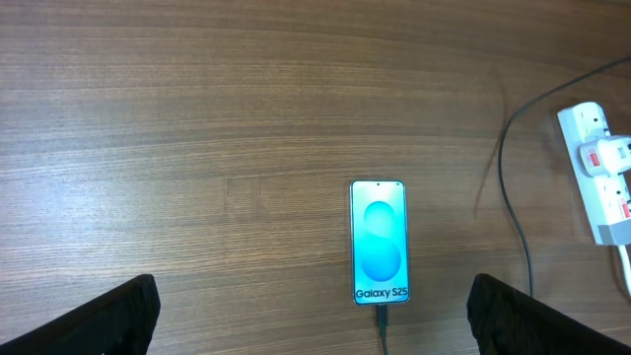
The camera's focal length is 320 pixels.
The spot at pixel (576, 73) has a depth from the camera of 50.3 cm.
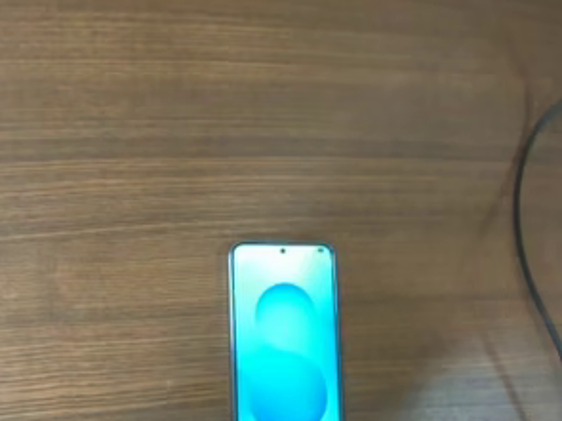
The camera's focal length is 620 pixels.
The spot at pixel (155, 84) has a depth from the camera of 40.0 cm.
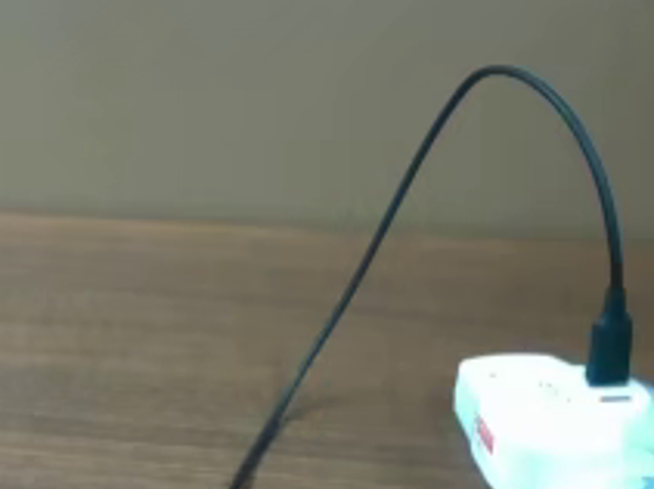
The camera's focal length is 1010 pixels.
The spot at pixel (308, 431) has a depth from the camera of 44.3 cm.
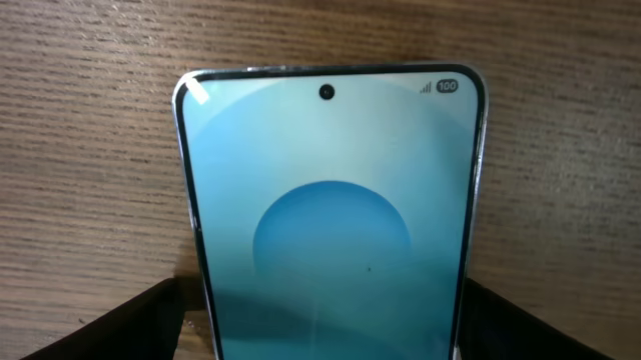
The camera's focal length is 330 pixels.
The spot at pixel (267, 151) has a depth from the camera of 7.8 cm.
